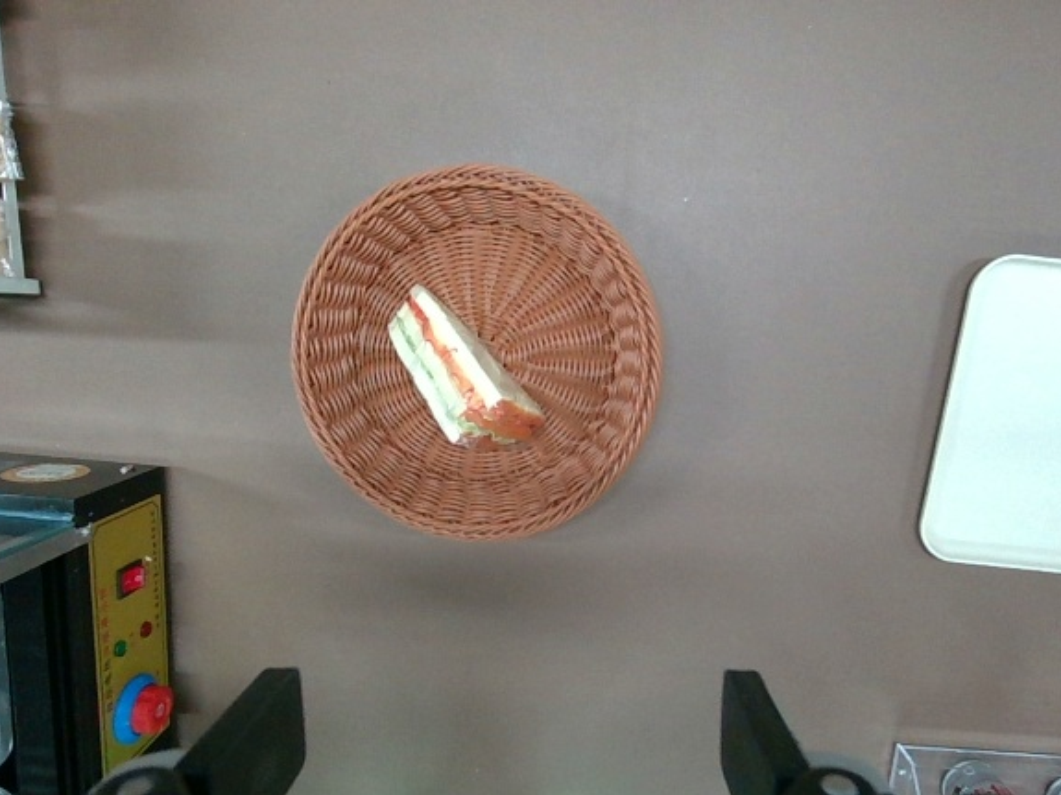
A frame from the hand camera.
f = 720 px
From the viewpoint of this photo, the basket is 601 mm away.
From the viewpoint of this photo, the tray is 607 mm away.
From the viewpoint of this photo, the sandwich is 521 mm away.
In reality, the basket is 292 mm wide.
